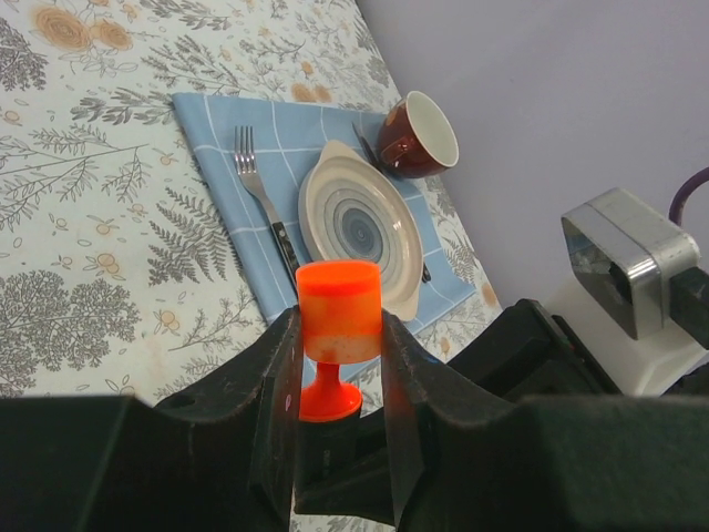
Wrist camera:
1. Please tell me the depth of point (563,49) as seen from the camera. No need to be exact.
About 609 mm.
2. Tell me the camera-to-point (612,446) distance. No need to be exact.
About 32 mm.
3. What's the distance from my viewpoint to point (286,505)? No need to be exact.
About 93 mm.
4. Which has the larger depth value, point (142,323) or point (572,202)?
Point (572,202).
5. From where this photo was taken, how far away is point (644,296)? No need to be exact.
About 140 mm.
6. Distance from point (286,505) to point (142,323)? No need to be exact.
About 258 mm.
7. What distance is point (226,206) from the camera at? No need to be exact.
About 388 mm.
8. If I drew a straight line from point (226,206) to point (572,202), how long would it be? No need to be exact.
About 520 mm.
